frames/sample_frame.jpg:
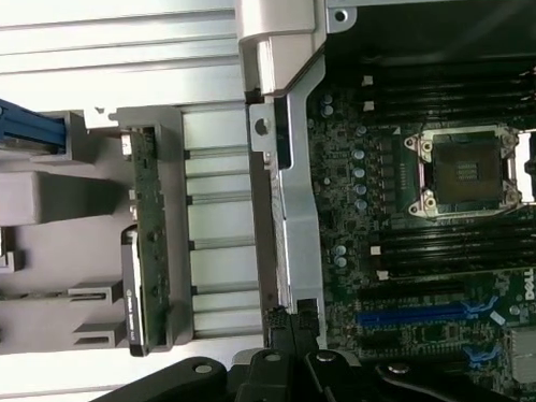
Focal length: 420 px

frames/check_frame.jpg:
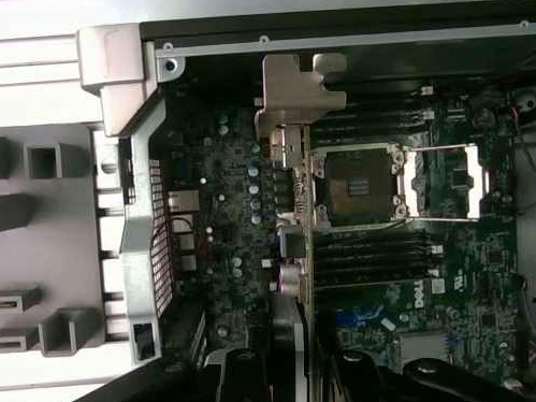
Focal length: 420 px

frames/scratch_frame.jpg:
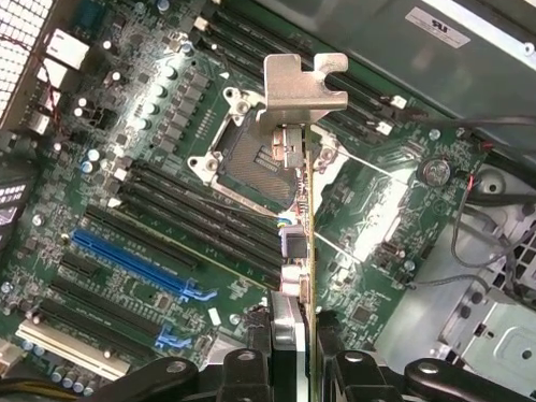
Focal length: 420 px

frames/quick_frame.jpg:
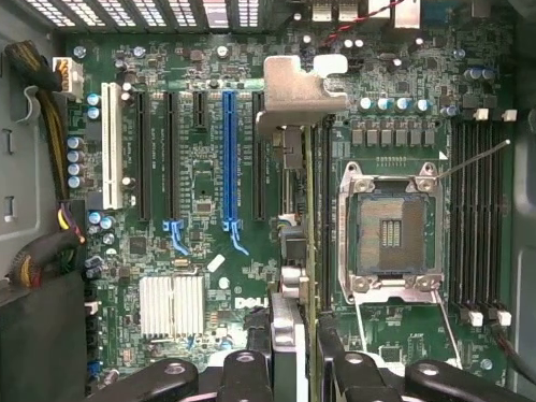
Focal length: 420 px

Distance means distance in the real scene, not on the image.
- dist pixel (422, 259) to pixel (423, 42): 6.1 inches.
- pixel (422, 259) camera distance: 12.1 inches.
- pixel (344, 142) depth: 11.9 inches.
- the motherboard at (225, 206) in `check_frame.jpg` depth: 14.7 inches.
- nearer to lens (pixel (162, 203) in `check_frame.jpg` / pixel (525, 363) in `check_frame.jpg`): Pixel (162, 203) in `check_frame.jpg`.
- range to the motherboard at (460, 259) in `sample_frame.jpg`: 13.9 inches.
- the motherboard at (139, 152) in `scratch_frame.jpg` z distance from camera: 12.0 inches.
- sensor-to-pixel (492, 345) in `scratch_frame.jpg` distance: 10.0 inches.
